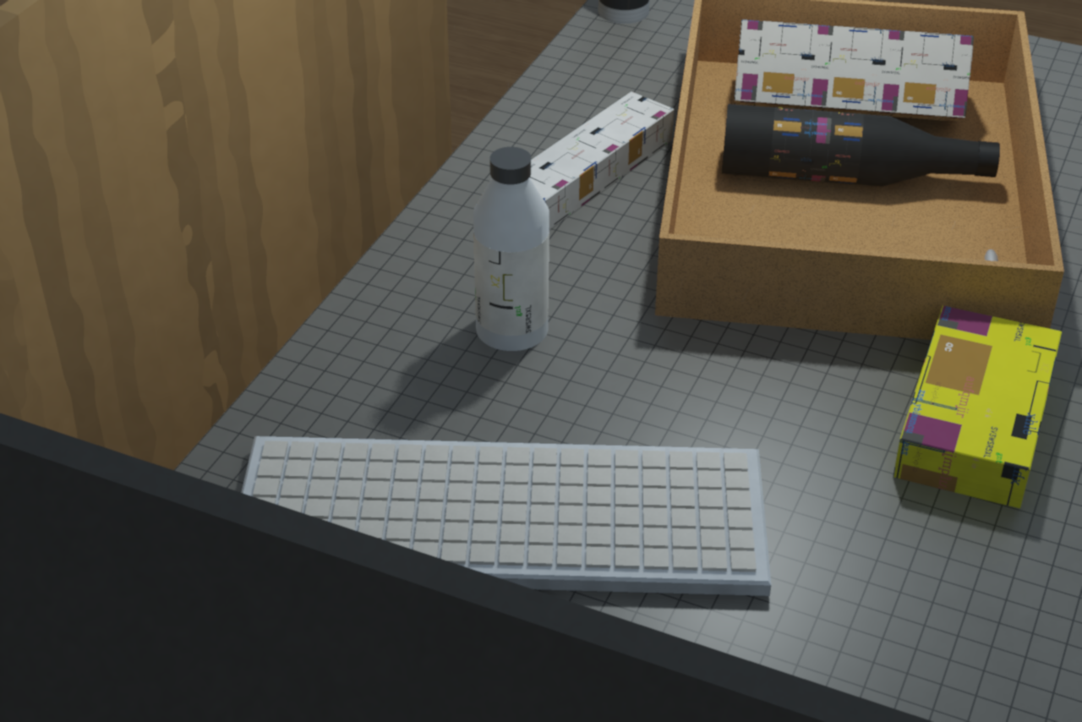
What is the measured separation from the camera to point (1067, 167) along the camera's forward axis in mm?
1524

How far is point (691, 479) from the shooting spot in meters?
1.194

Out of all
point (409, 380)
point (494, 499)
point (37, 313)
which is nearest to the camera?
point (494, 499)

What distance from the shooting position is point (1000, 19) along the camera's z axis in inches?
62.49

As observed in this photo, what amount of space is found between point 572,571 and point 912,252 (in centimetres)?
46.5

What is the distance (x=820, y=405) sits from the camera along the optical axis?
1279 mm

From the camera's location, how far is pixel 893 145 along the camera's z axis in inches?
57.23

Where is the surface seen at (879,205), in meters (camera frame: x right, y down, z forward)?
(0.288, -0.132, 1.472)

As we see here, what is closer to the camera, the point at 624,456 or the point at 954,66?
the point at 624,456

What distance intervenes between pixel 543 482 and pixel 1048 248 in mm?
439

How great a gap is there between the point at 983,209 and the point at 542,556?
56.3 cm

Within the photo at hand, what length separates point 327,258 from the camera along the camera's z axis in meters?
1.874

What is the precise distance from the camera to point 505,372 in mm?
1307

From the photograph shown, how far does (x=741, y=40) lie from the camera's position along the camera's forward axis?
1.527 meters

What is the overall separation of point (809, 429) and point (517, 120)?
0.472 m

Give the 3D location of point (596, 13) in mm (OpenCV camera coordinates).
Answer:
(55, -348, 1736)
